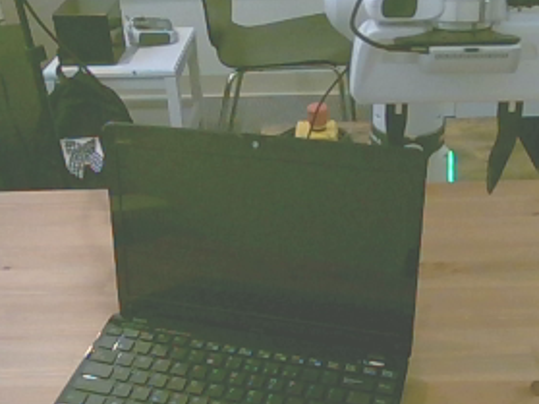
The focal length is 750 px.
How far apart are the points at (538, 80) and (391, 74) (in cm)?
13.5
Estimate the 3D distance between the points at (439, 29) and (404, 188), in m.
0.16
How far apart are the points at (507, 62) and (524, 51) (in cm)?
1.8
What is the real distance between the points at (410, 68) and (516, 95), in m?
0.10
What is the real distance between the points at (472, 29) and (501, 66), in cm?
5.0
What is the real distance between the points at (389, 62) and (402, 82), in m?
0.02
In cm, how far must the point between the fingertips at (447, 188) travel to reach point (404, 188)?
4.6
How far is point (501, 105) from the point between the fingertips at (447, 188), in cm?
10.0
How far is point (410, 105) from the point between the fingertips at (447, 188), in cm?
10.1
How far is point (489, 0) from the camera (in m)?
0.64
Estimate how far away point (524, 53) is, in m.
0.69
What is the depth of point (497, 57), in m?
0.69
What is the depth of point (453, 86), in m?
0.70
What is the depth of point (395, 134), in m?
0.73
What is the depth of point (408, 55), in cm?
68.9
